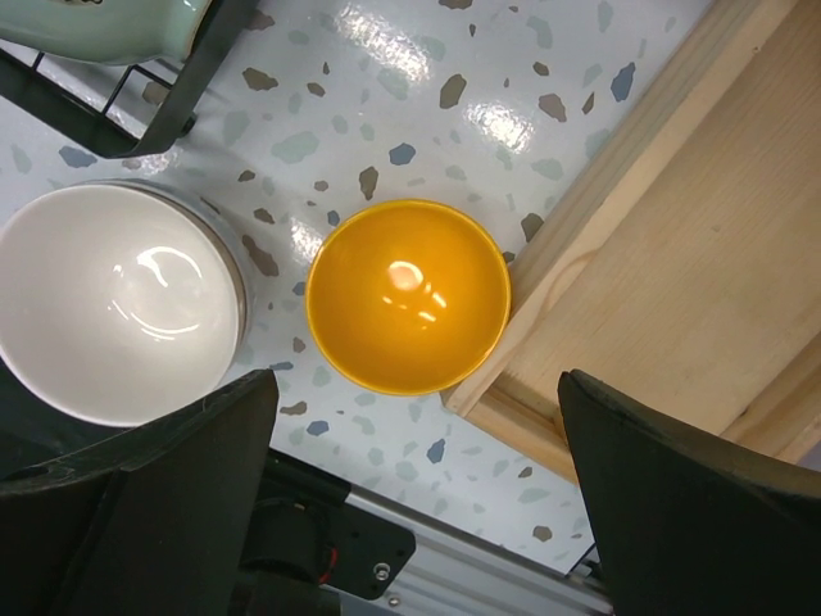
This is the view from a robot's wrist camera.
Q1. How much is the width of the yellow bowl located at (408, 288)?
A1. 10.9 cm.

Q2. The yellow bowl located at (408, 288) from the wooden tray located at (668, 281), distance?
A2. 17.9 cm.

